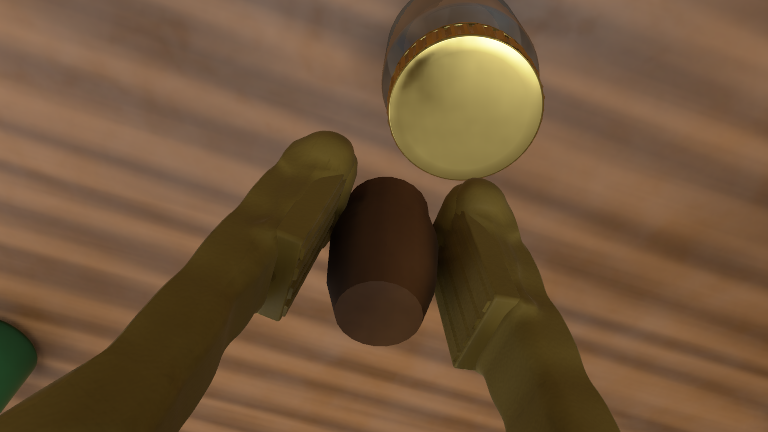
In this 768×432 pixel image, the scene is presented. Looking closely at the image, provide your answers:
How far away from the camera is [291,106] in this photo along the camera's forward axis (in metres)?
0.315

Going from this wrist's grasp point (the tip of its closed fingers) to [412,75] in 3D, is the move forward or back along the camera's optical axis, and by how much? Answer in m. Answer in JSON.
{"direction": "forward", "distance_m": 0.074}

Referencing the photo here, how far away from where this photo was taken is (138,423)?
0.062 metres

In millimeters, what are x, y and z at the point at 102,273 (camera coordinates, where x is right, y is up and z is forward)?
(-207, -42, 394)

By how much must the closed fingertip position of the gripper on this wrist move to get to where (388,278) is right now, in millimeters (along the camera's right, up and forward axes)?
(-1, -15, -32)

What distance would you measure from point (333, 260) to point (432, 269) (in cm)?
2.1

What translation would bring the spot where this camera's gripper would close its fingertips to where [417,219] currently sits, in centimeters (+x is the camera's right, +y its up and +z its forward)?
(0.6, -0.3, -1.6)

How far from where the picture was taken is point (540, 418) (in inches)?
3.44

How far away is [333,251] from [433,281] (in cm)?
2.2

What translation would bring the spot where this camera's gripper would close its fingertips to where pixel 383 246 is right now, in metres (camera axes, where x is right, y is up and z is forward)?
(-0.002, -0.009, -0.027)

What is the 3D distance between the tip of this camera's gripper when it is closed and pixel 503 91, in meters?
0.099

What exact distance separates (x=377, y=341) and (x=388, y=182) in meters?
0.040

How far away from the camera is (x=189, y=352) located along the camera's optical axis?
0.072 meters

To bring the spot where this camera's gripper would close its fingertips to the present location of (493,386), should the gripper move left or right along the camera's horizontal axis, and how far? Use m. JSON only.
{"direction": "right", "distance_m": 0.019}

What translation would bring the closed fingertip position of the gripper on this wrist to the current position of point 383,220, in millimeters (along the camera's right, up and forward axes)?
(-2, -4, -21)

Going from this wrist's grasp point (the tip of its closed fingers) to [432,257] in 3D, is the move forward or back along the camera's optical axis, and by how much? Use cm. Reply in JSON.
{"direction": "back", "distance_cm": 2.0}

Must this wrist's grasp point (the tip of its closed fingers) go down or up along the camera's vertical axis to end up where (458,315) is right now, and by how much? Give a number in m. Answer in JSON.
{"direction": "down", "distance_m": 0.024}

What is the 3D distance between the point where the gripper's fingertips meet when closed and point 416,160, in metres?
0.097

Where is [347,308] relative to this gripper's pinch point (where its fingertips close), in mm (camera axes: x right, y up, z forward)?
(-9, -21, -28)

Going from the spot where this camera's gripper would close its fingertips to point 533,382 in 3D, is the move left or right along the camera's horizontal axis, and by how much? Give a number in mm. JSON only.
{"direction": "right", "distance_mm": 24}
